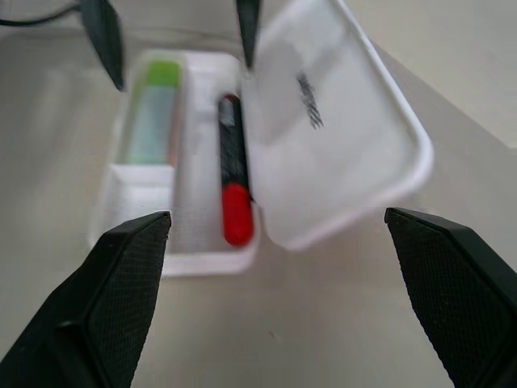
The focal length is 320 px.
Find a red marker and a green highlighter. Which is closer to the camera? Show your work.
Red marker: at (237, 216), depth ≈ 20.1 cm
Green highlighter: at (153, 129), depth ≈ 23.7 cm
Comparison: 20.1 < 23.7
Closer: red marker
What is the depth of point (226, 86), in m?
0.298
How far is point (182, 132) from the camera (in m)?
0.269
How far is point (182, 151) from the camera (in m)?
0.259
